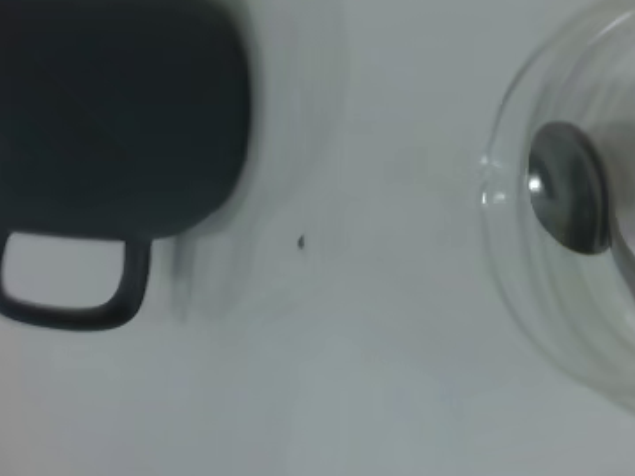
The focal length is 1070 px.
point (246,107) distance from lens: 35 cm
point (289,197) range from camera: 33 cm
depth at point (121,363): 45 cm
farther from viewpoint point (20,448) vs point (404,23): point (20,448)
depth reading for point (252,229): 35 cm
